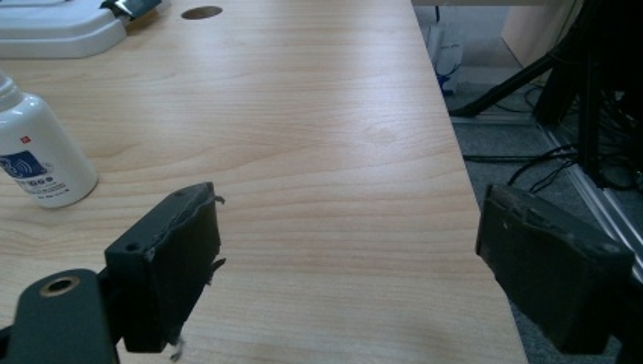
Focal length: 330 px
the point at 220,96 distance from lens:
24.3 cm
distance from camera to the point at 460,181:
16.6 cm
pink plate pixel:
No pink plate visible
